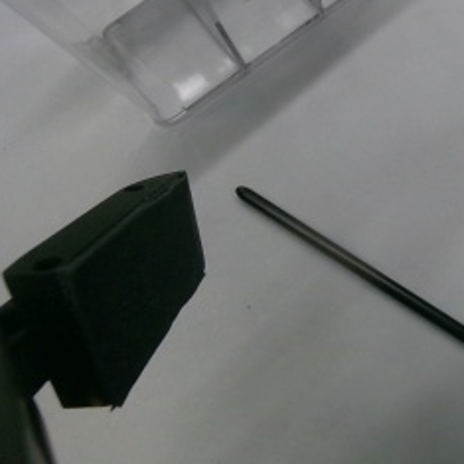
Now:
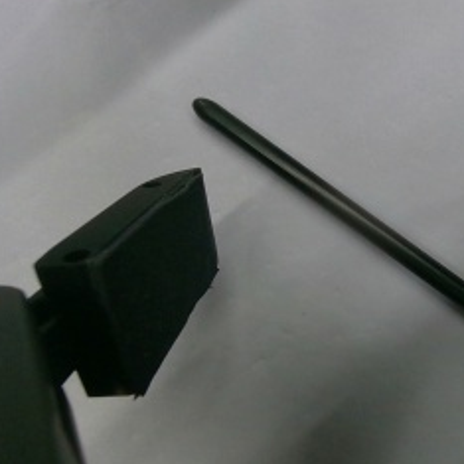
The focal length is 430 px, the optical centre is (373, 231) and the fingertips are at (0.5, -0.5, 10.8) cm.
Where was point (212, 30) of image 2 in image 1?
[247, 143]
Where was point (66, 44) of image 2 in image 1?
[154, 158]
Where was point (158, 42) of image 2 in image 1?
[213, 152]
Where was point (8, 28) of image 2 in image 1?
[118, 152]
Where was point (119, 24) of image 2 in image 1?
[188, 143]
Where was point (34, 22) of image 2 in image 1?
[134, 147]
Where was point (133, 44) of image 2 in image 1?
[196, 155]
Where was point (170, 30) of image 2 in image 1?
[221, 144]
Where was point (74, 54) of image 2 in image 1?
[159, 164]
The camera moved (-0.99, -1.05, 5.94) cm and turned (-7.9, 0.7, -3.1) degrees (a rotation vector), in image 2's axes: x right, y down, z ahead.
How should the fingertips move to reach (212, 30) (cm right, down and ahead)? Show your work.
Match in image 1: (247, 143)
Lens distortion: small
With the camera's turn undone = (247, 143) rotated by (7.9, -0.7, 3.1) degrees = (243, 71)
Shift in y = 71 − 30 = 41 px
Pixels from centre = 71 − 231 = -160 px
Depth = (focal length × move down − pixels from centre × move ahead) / shift = (430 × (-1.05) − (-160) × 5.94) / 41 = (-451.5 − (-950.4)) / 41 = 498.9 / 41 = 12.2 cm
Right of the camera = (x − centre x) × depth / focal length = (212 − 373) × 12.2 / 430 = -4.6 cm
Down from the camera = (y − centre y) × depth / focal length = (30 − 231) × 12.2 / 430 = -5.7 cm
Offset = (right, down, depth) − fingertips = (-4.6, -5.7, 12.2) − (0.5, -0.5, 10.8) = (-5.1, -5.2, 1.4) cm
Between the fingers? no
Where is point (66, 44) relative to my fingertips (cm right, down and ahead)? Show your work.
Match in image 1: (154, 158)
Lens distortion: small
With the camera's turn undone = (154, 158) rotated by (7.9, -0.7, 3.1) degrees = (145, 82)
Shift in x = 145 − 66 = 79 px
Pixels from centre = 145 − 373 = -228 px
Depth = (focal length × move right − pixels from centre × move ahead) / shift = (430 × (-0.99) − (-228) × 5.94) / 79 = (-425.7 − (-1354.32)) / 79 = 928.62 / 79 = 11.8 cm
Right of the camera ≈ -8.6 cm
Down from the camera ≈ -5.2 cm
Offset = (right, down, depth) − fingertips = (-8.6, -5.2, 11.8) − (0.5, -0.5, 10.8) = (-9.1, -4.7, 1.0) cm
Between the fingers? no
